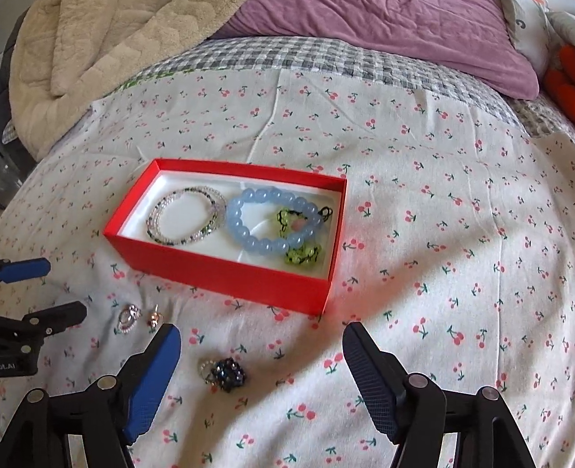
- the red box at x=217, y=271 z distance from camera: 17.8 centimetres.
- measured distance the cherry-print sheet at x=461, y=231 to point x=239, y=416: 25.4 centimetres.
- est. distance the red box at x=217, y=271 to point x=374, y=387: 12.9 centimetres.
